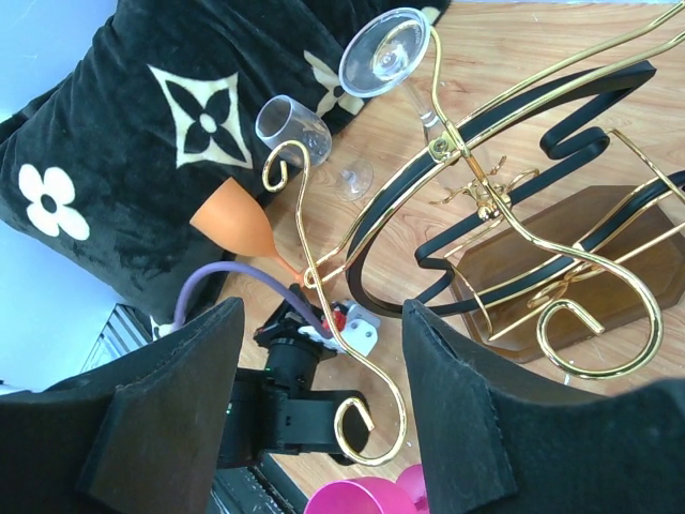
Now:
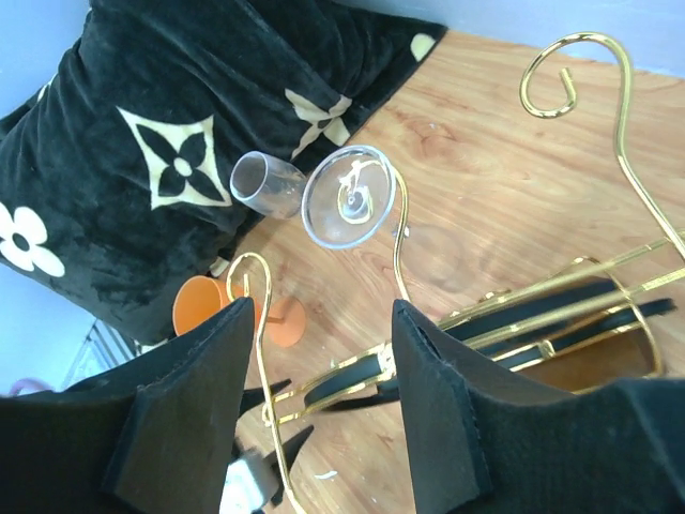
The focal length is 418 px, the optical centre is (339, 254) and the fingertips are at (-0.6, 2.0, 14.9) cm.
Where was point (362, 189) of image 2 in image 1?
[396, 48]
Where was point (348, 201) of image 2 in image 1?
[383, 61]
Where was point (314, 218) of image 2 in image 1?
[350, 76]
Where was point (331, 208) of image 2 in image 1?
[367, 68]
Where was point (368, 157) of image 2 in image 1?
[406, 20]
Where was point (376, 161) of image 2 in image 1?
[413, 21]
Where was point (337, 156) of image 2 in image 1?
[376, 23]
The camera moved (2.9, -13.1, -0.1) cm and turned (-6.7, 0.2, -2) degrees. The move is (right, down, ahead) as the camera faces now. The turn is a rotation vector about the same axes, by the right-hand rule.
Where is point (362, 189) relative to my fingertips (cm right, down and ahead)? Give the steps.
Match in image 1: (396, 48)
Lens distortion: small
Without the rotation = (396, 48) rotated by (6.7, -0.2, 2) degrees = (407, -14)
Disparity in y = -14 - 189 = -203 px
Pixels from centre = -14 - 254 = -268 px
Depth = (focal length × move down - pixels from centre × move ahead) / disparity = (418 × (-13.1) - (-268) × (-0.1)) / (-203) = (-5475.8 - 26.8) / (-203) = -5502.6 / (-203) = 27.1 cm
Right of the camera = (x - centre x) × depth / focal length = (362 - 339) × 27.1 / 418 = 1.5 cm
Down from the camera = (y - centre y) × depth / focal length = (189 - 254) × 27.1 / 418 = -4.2 cm
Offset = (right, down, depth) - fingertips = (1.5, -4.2, 27.1) - (-0.6, 2.0, 14.9) = (2.1, -6.2, 12.2) cm
Between the fingers? no
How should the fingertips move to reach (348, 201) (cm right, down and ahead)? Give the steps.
Match in image 1: (383, 61)
Lens distortion: small
Without the rotation = (383, 61) rotated by (6.7, -0.2, 2) degrees = (392, 0)
Disparity in y = 0 - 201 = -201 px
Pixels from centre = 0 - 254 = -254 px
Depth = (focal length × move down - pixels from centre × move ahead) / disparity = (418 × (-13.1) - (-254) × (-0.1)) / (-201) = (-5475.8 - 25.4) / (-201) = -5501.2 / (-201) = 27.4 cm
Right of the camera = (x - centre x) × depth / focal length = (348 - 339) × 27.4 / 418 = 0.6 cm
Down from the camera = (y - centre y) × depth / focal length = (201 - 254) × 27.4 / 418 = -3.5 cm
Offset = (right, down, depth) - fingertips = (0.6, -3.5, 27.4) - (-0.6, 2.0, 14.9) = (1.2, -5.5, 12.5) cm
Between the fingers? no
